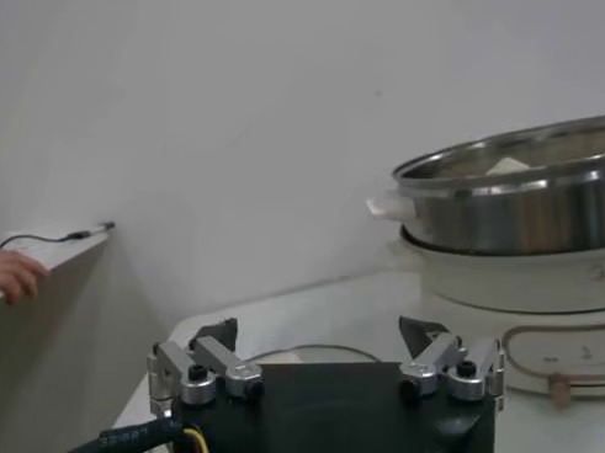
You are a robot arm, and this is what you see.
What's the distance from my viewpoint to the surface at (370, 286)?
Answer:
74.0 cm or so.
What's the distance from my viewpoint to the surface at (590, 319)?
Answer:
33.2 cm or so.
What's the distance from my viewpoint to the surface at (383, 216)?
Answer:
43.8 cm or so.
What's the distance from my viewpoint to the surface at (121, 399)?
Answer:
88.2 cm or so.
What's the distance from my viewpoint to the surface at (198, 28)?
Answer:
70.8 cm or so.
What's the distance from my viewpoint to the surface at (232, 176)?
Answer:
76.6 cm or so.
